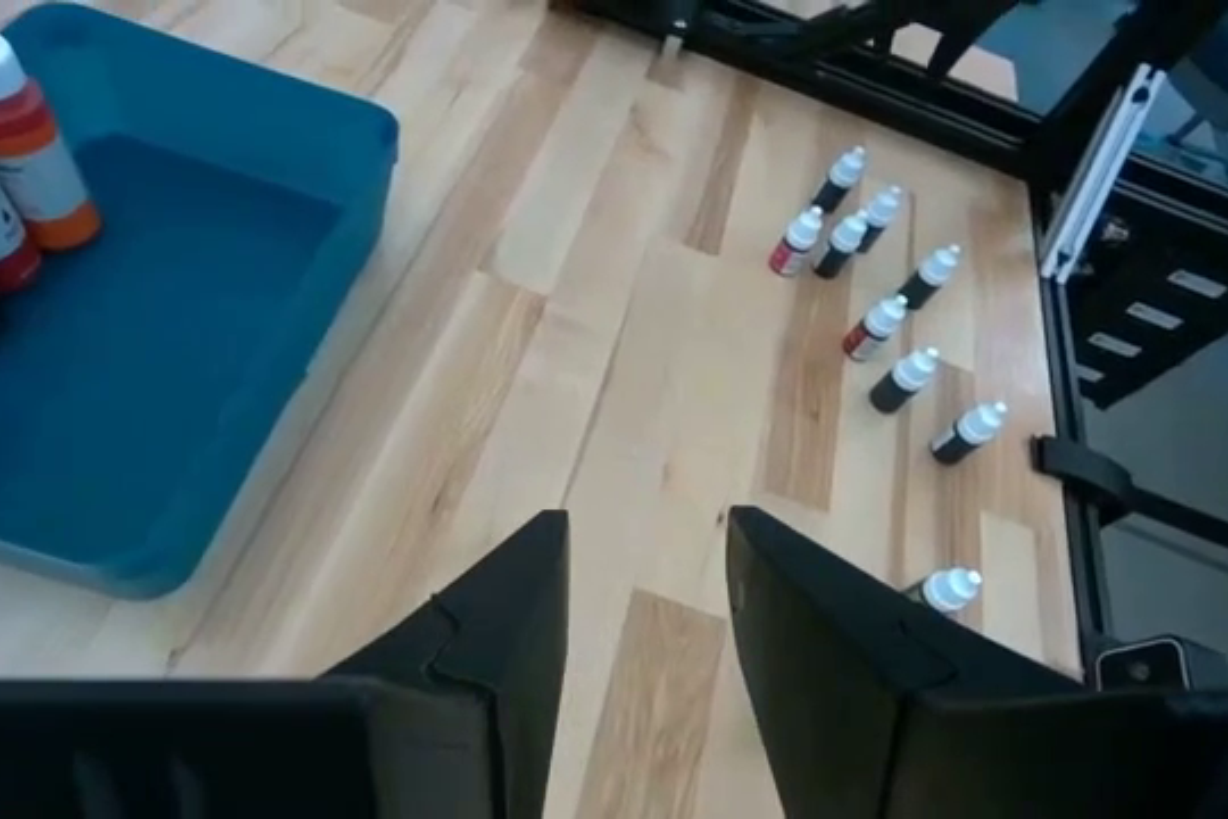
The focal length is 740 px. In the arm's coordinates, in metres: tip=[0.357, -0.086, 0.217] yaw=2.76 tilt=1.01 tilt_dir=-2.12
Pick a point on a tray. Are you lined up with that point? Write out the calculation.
Tray: pixel (128, 385)
Going straight down, the gripper lands at: (465, 799)
Offset right in the image ≈ -0.171 m
Offset up in the image ≈ 0.161 m
Image right, in the arm's axes = (cos(yaw), sin(yaw)) = (cos(2.76), sin(2.76)) = (-0.928, 0.372)
Image up, in the arm's axes = (-sin(yaw), cos(yaw)) = (-0.372, -0.928)
Move = offset right · image right + offset up · image up = -0.171 · (-0.928, 0.372) + 0.161 · (-0.372, -0.928) = (0.099, -0.213) m
Goal = tip + move = (0.357, -0.086) + (0.099, -0.213) = (0.456, -0.299) m
Length of the move = √(0.099² + (-0.213)²) = 0.235 m
Lined up (within 0.02 m)? 0.235 ≥ 0.02, so no
